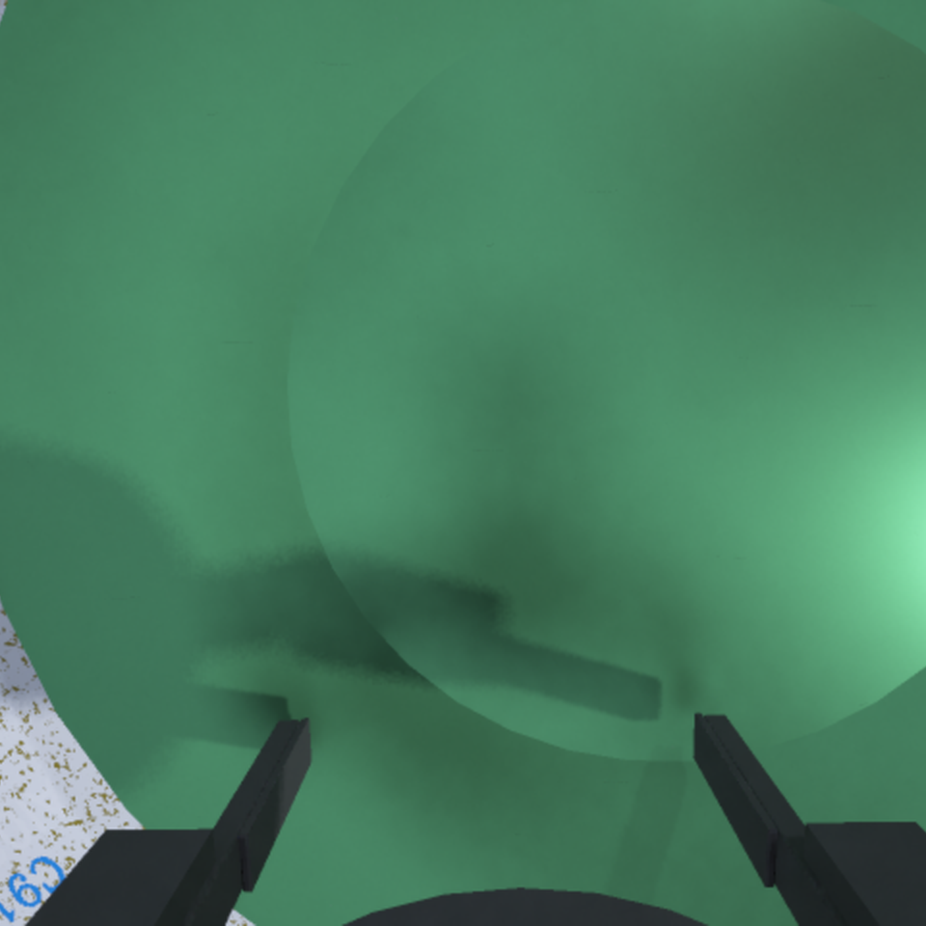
distance camera to the plate at (x=548, y=427): 11.3 centimetres
the spot at pixel (x=845, y=224) offset from the fingertips along pointing direction: 0.7 centimetres
approach-axis distance from the fingertips to the spot at pixel (x=880, y=444): 0.6 centimetres
gripper-frame in-plane gripper move to the plate at (x=548, y=427): Right: 0.9 centimetres, up: 5.9 centimetres
left/right shift for the spot at pixel (x=845, y=224): Right: 6.2 centimetres
the spot at pixel (x=880, y=444) left/right of gripper: Right
